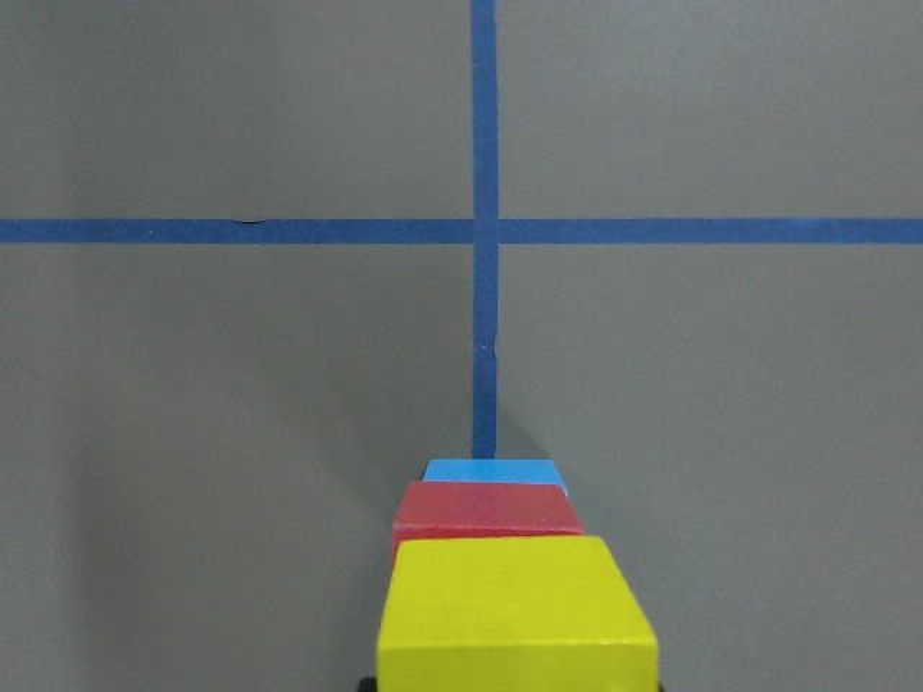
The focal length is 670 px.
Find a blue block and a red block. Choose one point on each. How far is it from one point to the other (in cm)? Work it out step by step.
Blue block: at (540, 472), depth ≈ 25.4 cm
Red block: at (437, 511), depth ≈ 19.5 cm
Gap in the image plane ≈ 3.7 cm
Depth gap = 25.4 − 19.5 = 5.9 cm
Straight-line distance = √(gap in the image plane² + depth gap²) = √(3.7² + 5.9²) = 7.0 cm
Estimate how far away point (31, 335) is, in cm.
27.8
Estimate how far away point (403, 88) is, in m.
0.27
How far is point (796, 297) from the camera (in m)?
0.27
